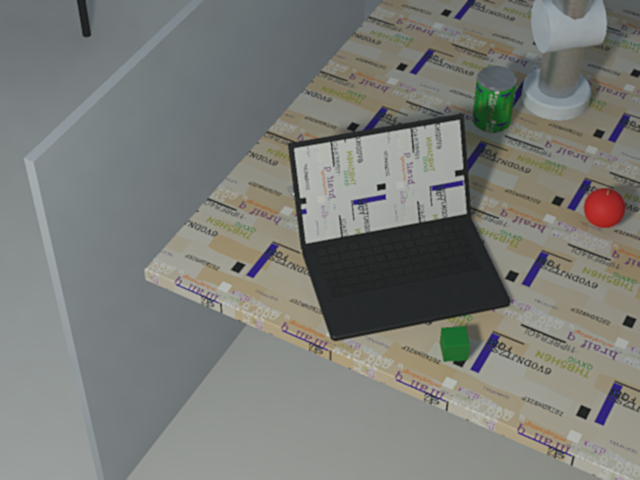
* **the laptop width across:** 1.0 feet
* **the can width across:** 0.2 feet
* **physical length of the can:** 0.4 feet
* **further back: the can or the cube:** The can
